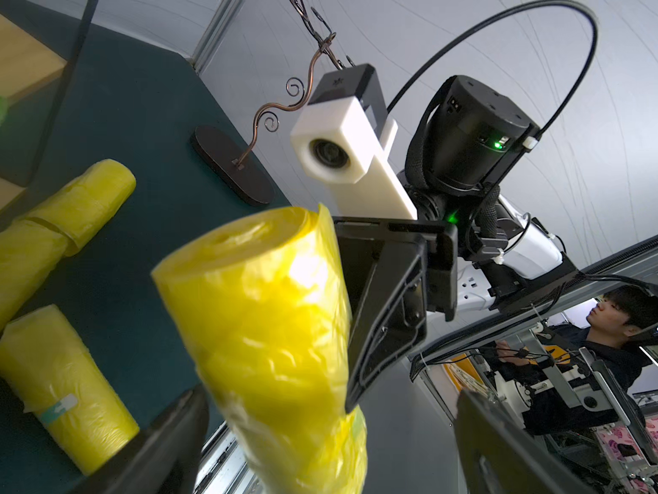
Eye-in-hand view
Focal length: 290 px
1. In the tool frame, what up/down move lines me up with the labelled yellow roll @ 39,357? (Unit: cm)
9.9 cm down
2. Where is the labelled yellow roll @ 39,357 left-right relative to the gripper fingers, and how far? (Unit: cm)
24.7 cm left
